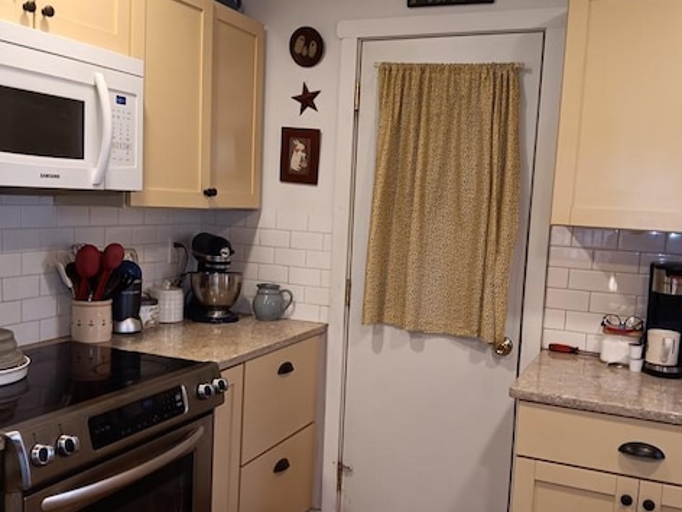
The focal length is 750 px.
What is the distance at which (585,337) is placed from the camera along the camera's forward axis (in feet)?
9.03

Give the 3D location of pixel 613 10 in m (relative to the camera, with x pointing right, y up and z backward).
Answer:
(0.85, 0.76, -2.37)

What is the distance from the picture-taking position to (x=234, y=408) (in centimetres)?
253

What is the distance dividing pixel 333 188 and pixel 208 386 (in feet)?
3.87

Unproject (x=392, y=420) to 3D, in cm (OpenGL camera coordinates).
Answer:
(21, -69, -310)

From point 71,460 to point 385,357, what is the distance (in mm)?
1583

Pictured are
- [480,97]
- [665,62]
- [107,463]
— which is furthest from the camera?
[480,97]

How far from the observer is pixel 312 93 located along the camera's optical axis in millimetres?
3149

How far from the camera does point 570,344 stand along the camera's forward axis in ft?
9.12

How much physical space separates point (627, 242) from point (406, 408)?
109 centimetres

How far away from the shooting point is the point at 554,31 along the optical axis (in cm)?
275

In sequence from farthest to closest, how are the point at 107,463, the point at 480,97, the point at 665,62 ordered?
the point at 480,97 → the point at 665,62 → the point at 107,463

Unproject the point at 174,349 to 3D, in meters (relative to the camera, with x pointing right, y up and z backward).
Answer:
(-0.56, -0.32, -2.50)

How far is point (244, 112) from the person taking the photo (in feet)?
10.1

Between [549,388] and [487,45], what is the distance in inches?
53.0

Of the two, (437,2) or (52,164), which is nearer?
(52,164)

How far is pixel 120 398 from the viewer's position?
1.92 m

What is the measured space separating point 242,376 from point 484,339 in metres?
0.95

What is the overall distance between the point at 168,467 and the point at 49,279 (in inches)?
33.4

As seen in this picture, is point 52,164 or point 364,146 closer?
point 52,164

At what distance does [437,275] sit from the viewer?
294 centimetres

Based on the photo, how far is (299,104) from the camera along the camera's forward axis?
3182 millimetres
